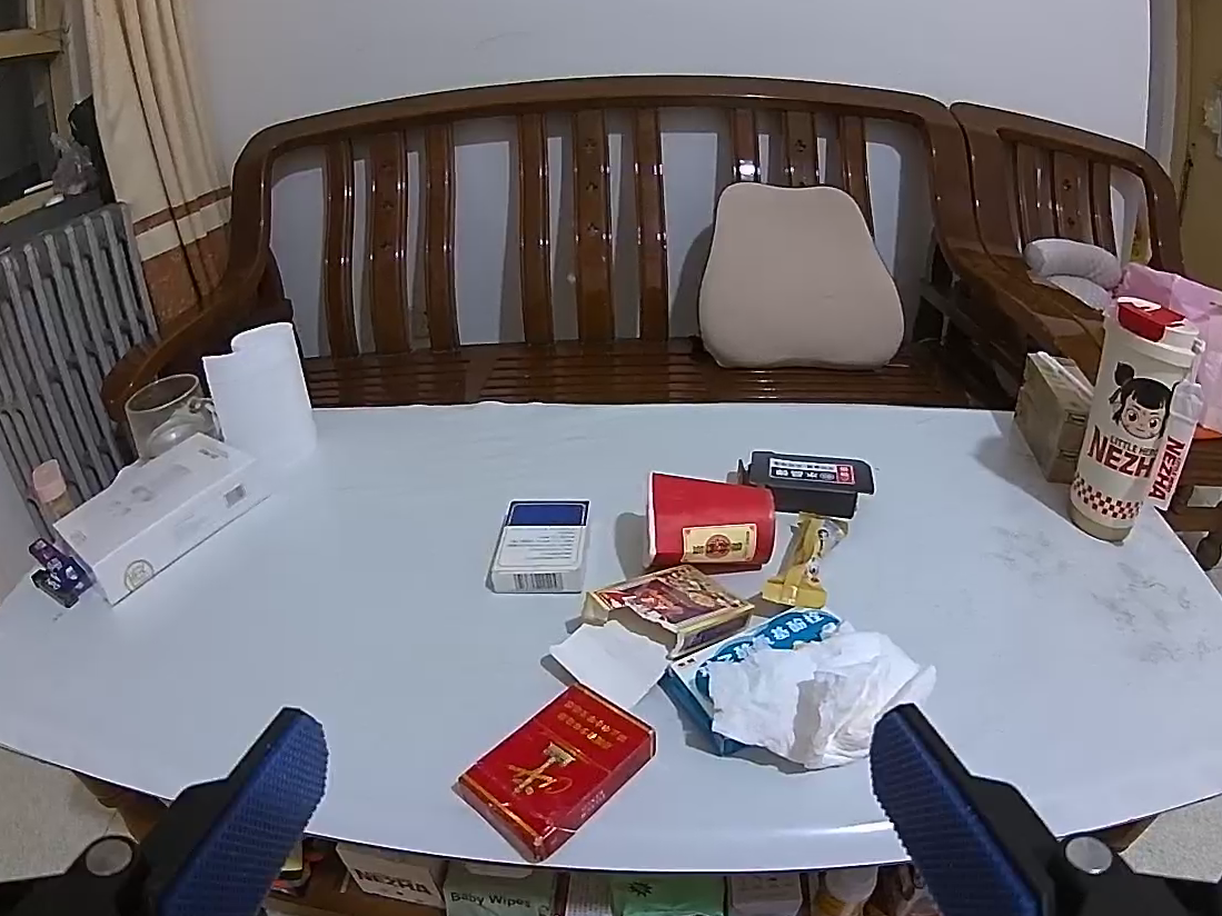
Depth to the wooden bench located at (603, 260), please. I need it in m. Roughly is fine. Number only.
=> 1.39
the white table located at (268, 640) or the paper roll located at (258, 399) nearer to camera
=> white table
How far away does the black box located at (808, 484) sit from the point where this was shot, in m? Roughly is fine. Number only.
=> 0.51
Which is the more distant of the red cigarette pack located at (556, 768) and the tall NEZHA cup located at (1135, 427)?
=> tall NEZHA cup
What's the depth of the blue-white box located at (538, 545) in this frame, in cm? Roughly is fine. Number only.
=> 47
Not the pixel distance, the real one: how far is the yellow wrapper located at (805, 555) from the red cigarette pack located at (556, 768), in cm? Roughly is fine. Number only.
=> 22
